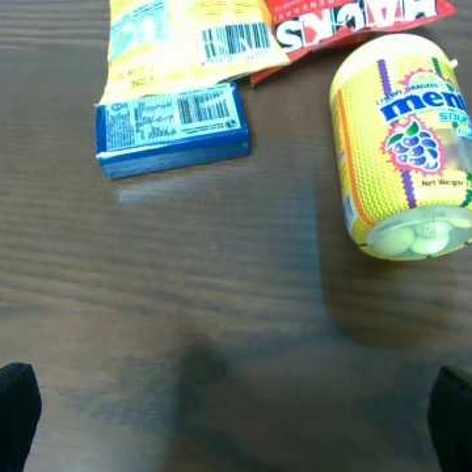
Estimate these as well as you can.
Prompt: Scanning the photo from top to bottom, which of the blue Oreo pack or the yellow packet at (188,43) would you reach first?
Response: the yellow packet

Prompt: Of the two ends of the x-interval covering the red snack packet at (315,24) and the blue Oreo pack, which, left or right, is set by the red snack packet at (315,24)?
Response: right

Prompt: Which way would a fan aimed from the red snack packet at (315,24) at the blue Oreo pack push the air, left or right as seen by the camera?
Response: left

